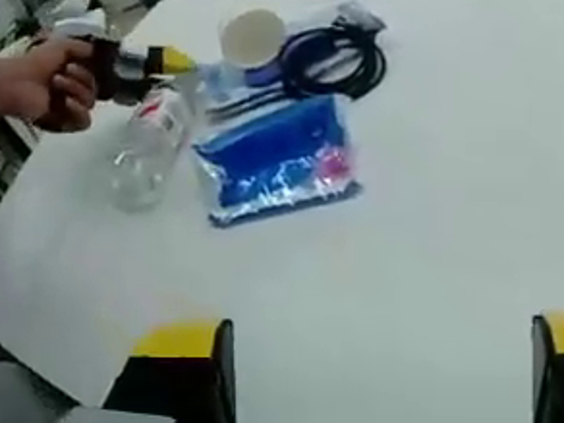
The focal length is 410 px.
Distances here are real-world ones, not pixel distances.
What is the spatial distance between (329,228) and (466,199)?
10.3 centimetres

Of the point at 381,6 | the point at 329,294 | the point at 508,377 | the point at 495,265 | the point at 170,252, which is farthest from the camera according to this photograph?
the point at 381,6

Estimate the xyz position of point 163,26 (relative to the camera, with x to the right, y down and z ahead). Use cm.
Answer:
(-28.2, -39.2, 81.7)

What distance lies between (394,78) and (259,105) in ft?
0.480

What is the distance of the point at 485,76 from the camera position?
0.332 m

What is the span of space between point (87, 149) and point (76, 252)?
206 millimetres

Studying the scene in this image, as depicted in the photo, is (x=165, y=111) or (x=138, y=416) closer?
(x=138, y=416)

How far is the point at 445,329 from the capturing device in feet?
0.731

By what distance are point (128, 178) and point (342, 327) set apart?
31.7 centimetres

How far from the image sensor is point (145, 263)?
36.8 centimetres

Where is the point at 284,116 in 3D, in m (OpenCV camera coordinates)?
(0.001, -0.076, 0.327)

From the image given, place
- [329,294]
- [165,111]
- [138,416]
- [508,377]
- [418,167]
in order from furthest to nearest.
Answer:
[165,111], [418,167], [329,294], [508,377], [138,416]

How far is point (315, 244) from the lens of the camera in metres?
0.302

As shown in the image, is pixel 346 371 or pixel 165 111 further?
pixel 165 111

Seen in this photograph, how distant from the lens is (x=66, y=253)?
43.3 centimetres

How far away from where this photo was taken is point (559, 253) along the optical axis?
0.212m

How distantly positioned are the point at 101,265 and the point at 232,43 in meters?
0.274

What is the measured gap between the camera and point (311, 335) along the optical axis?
0.853 ft

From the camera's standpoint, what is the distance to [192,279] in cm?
33.3

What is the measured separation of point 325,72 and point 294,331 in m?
0.276

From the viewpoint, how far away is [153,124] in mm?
403

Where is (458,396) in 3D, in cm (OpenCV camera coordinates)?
(9.0, 10.7, 19.6)

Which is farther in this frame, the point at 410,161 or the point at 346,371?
the point at 410,161
